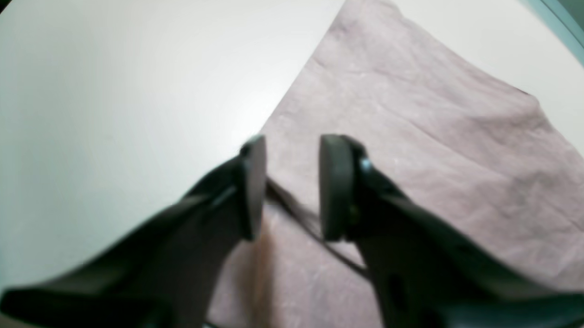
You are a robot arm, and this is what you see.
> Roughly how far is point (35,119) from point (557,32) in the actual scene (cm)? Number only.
63.1
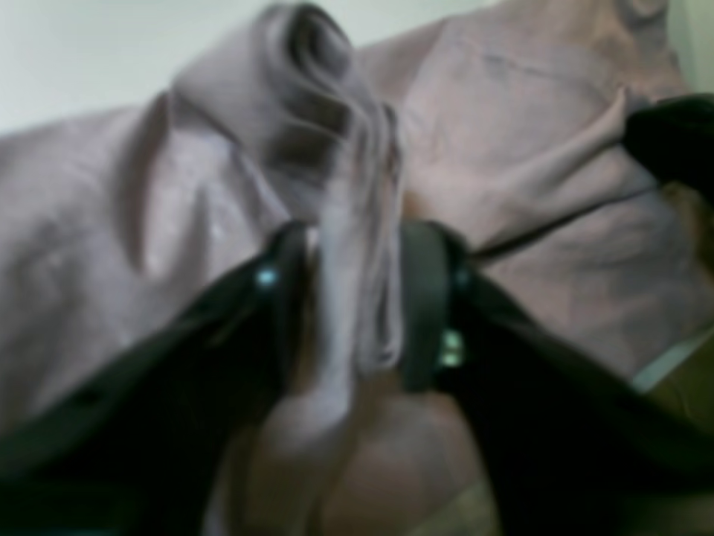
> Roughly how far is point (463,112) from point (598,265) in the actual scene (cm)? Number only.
9.5
